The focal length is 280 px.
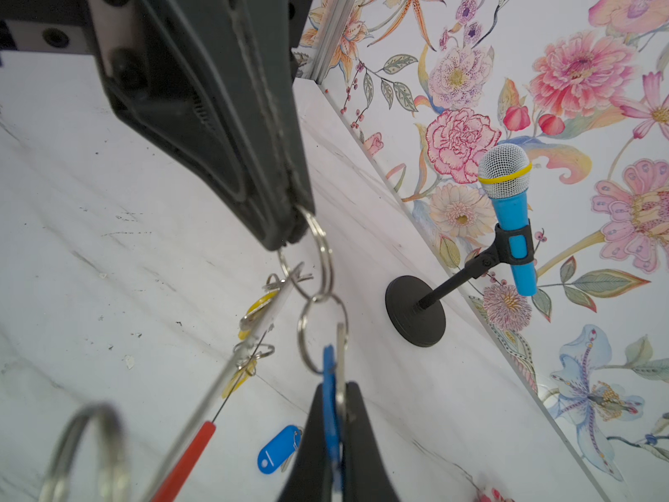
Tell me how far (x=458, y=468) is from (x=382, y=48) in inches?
29.73

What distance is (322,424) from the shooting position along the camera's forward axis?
7.6 centimetres

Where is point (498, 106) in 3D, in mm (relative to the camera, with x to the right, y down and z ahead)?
(295, -244, 494)

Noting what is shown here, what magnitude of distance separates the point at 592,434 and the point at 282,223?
70.3 centimetres

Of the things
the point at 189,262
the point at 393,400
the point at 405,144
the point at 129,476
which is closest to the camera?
the point at 129,476

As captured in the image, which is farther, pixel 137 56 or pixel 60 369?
pixel 60 369

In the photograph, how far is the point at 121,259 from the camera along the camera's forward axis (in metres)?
0.323

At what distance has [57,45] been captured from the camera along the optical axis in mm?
84

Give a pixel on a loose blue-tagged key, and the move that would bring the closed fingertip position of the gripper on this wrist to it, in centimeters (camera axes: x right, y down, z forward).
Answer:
(278, 444), offset (-5.7, 14.1, 20.4)

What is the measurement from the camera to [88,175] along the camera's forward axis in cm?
35.4

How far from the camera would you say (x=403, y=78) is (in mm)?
615

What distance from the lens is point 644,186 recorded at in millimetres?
387

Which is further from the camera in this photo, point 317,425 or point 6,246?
point 6,246

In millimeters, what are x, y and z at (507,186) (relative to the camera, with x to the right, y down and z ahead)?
(186, -65, 297)

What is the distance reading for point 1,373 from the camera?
0.240 m

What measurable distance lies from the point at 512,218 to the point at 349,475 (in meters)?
0.332

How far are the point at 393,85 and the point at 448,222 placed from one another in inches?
12.73

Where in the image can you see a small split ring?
(324,255)

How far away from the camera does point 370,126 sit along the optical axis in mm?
708
